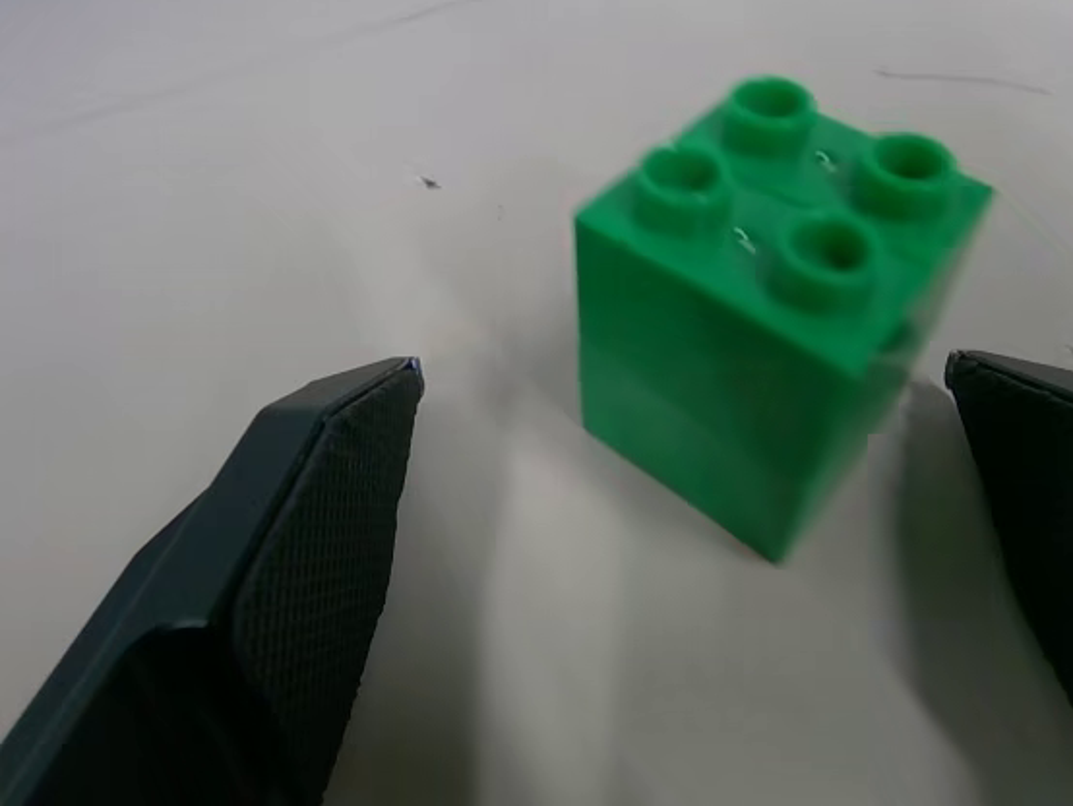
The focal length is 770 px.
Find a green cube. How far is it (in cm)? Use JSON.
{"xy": [767, 264], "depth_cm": 7.1}
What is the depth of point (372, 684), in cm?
8.2
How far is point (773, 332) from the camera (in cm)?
6.7
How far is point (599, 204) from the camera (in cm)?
7.7
